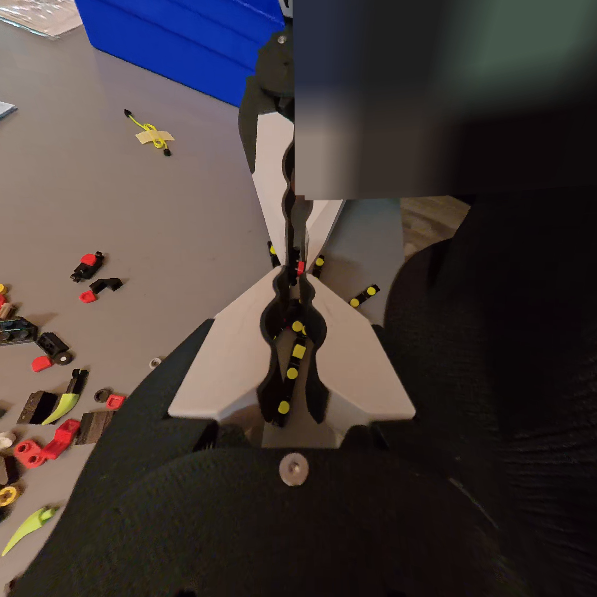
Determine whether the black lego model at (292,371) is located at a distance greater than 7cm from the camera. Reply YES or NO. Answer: YES
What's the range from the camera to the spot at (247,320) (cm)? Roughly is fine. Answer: 10cm
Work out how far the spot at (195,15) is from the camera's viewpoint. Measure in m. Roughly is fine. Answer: 0.27m
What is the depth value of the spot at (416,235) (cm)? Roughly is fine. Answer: 157cm
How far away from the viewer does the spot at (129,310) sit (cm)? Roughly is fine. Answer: 18cm
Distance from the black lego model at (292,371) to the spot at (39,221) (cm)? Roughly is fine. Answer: 22cm
